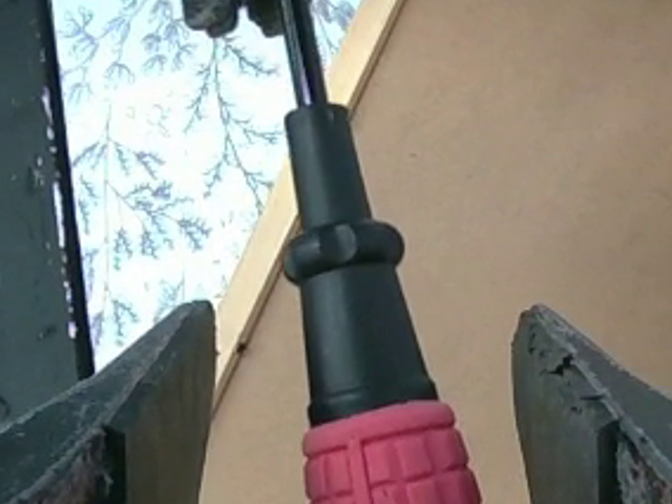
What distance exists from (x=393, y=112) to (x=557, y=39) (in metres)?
0.068

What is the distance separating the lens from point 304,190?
0.399 feet

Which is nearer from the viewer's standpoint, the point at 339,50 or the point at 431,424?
the point at 431,424

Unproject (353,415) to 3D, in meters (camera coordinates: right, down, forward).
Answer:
(0.002, 0.019, 0.112)

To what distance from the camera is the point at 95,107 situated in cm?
43.5

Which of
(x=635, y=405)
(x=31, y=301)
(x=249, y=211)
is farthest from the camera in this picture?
(x=31, y=301)

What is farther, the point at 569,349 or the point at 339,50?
the point at 339,50

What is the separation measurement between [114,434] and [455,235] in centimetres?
25.8

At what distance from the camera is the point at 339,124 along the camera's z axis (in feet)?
0.410

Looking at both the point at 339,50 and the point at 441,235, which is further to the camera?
the point at 339,50

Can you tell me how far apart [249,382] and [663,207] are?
6.67 inches

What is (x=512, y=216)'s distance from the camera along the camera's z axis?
1.103ft

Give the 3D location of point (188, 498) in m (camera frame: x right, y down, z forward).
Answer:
(-0.020, 0.033, 0.129)

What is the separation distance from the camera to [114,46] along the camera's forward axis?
43.8cm

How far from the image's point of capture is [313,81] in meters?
0.128

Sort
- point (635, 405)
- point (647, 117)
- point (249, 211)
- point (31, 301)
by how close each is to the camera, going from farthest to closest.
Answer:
point (31, 301) → point (249, 211) → point (647, 117) → point (635, 405)

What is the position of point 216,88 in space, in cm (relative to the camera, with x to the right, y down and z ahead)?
(-5.2, -7.2, 41.0)

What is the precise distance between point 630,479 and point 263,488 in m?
0.284

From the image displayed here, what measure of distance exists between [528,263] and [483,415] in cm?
5.6

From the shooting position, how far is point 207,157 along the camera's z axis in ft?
1.329

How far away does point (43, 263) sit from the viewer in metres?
0.428

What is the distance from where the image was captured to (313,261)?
118 millimetres
